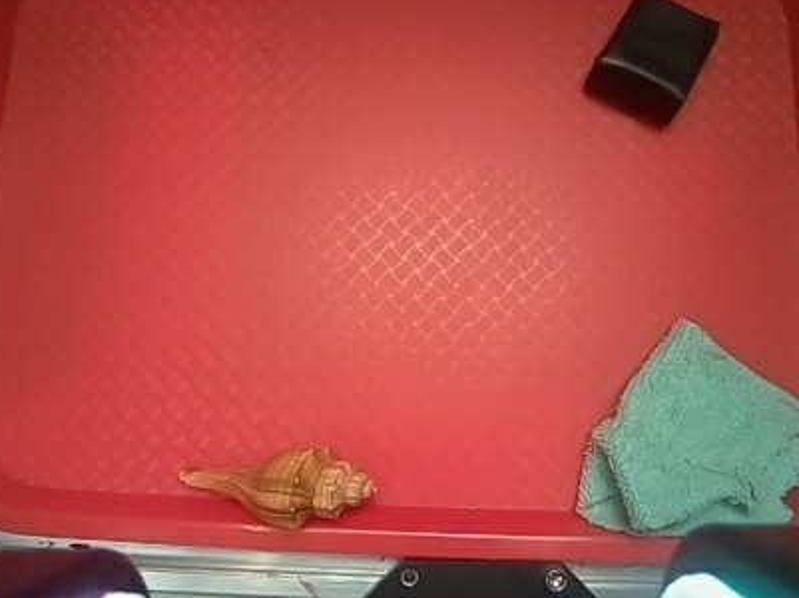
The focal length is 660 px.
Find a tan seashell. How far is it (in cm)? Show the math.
Location: (287, 487)
Edge pixels: (273, 459), (287, 529)
Apparent span = √((287 - 273)² + (529 - 459)²) = 71 px
Actual span ≈ 3.0 cm
Distance from the camera = focal length × actual span / apparent span = 660 × 3.0 / 71 = 27.9 cm
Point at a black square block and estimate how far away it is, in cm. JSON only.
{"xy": [654, 56], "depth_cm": 29.3}
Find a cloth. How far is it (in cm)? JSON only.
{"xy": [696, 435], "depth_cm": 27.7}
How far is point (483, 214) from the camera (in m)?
0.305
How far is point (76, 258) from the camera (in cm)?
30.9
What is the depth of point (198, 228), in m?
0.308
